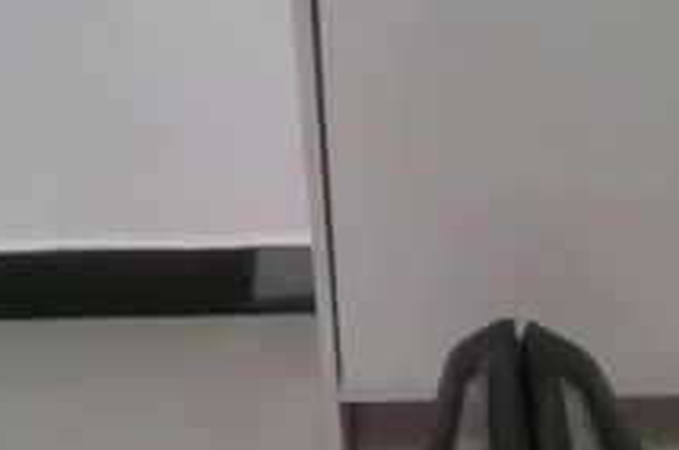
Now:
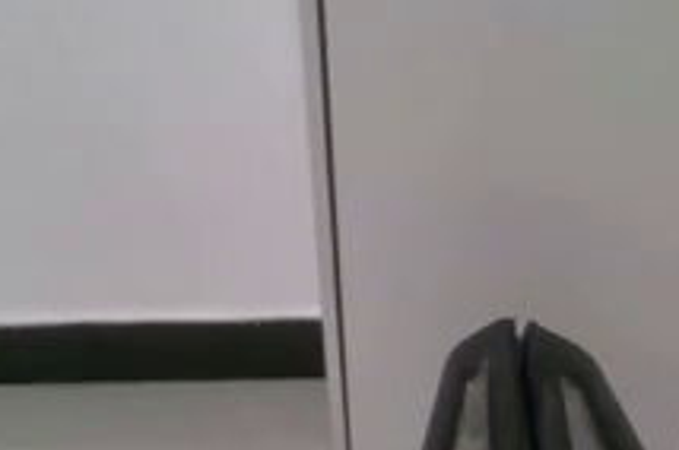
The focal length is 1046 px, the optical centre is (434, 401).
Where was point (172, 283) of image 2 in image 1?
[152, 206]
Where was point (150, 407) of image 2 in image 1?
[130, 341]
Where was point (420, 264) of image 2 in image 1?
[415, 134]
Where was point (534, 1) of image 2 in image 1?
out of view
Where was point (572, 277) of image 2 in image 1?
[582, 153]
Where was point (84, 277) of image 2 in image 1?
[57, 199]
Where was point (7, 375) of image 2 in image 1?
out of view
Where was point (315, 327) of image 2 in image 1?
[305, 255]
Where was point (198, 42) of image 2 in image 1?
out of view
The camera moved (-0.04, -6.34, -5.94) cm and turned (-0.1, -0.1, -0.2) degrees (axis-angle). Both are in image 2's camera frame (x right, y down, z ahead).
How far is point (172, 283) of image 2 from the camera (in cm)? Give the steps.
Match in image 1: (152, 206)
Lens distortion: small
With the camera's turn undone = (152, 206) rotated by (0.1, 0.1, 0.2) degrees = (155, 203)
Shift in y = 203 - 283 = -80 px
Pixels from centre = 203 - 401 = -198 px
Depth = (focal length * move down - pixels from centre * move ahead) / shift = (1046 * (-6.34) - (-198) * (-5.94)) / (-80) = (-6631.64 - 1176.12) / (-80) = -7807.76 / (-80) = 97.6 cm
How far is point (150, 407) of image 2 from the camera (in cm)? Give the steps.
Match in image 1: (130, 341)
Lens distortion: small
With the camera's turn undone = (130, 341) rotated by (0.1, 0.1, 0.2) degrees = (132, 338)
Shift in y = 338 - 407 = -69 px
Pixels from centre = 338 - 401 = -63 px
Depth = (focal length * move down - pixels from centre * move ahead) / shift = (1046 * (-6.34) - (-63) * (-5.94)) / (-69) = (-6631.64 - 374.22) / (-69) = -7005.86 / (-69) = 101.5 cm
